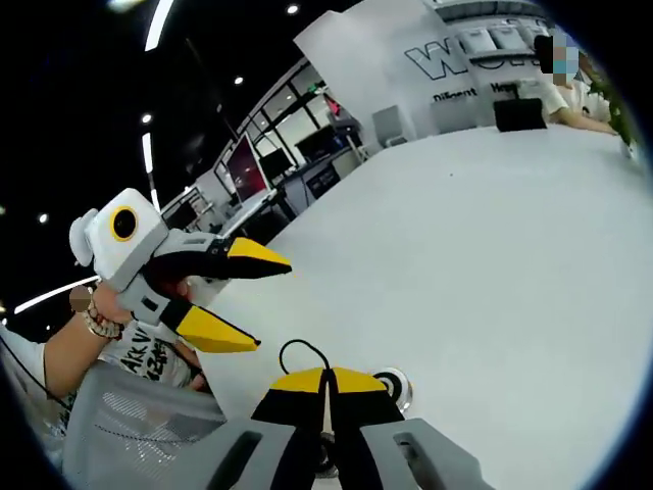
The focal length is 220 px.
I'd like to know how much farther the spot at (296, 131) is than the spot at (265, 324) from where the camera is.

3117 millimetres.

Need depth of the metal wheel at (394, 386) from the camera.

144 millimetres.

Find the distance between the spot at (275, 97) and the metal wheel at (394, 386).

4380 millimetres.

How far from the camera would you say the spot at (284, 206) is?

878 millimetres.

